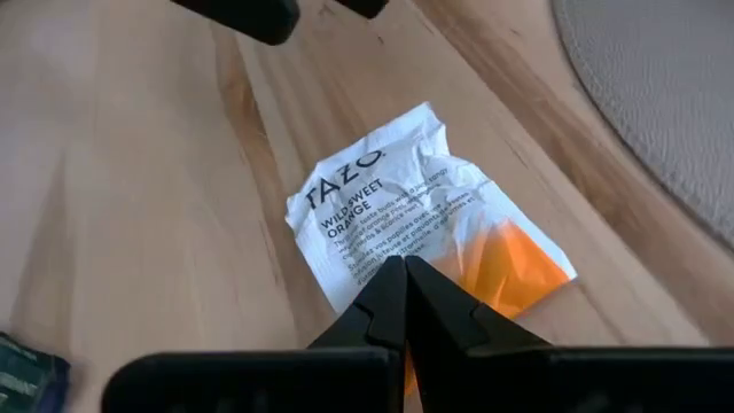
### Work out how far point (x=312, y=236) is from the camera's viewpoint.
It's about 117 mm away.

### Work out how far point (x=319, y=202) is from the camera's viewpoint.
It's about 121 mm away.

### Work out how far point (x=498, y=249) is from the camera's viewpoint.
It's about 100 mm away.

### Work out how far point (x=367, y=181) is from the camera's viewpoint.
It's about 118 mm away.

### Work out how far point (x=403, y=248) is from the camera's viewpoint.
It's about 109 mm away.

